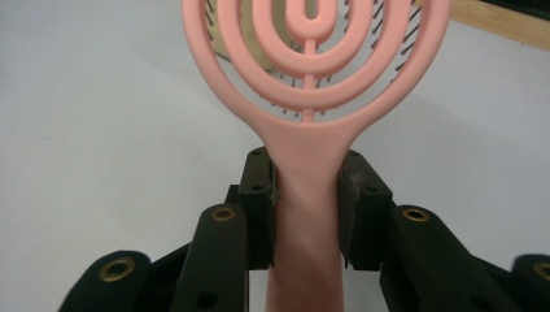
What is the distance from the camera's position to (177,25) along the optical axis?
291 mm

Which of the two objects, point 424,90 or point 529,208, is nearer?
point 529,208

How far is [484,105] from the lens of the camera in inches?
8.83

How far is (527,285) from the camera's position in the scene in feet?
0.179

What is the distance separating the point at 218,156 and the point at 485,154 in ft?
0.625

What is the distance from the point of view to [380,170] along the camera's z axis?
0.635ft

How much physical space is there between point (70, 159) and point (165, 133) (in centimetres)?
6.8

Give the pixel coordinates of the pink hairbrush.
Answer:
(310, 98)

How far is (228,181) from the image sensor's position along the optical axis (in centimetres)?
19.1

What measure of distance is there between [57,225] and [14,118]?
113 millimetres

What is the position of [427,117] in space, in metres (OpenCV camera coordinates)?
(0.119, -0.030, 0.219)

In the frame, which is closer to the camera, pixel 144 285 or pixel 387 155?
pixel 144 285

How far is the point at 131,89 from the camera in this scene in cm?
24.0

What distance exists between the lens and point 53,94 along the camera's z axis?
239 millimetres

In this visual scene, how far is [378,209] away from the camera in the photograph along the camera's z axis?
7.3 centimetres

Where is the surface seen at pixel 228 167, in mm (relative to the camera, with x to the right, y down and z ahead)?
(-32, 8, 197)

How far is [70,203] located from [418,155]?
0.239m

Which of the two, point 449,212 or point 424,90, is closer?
point 449,212
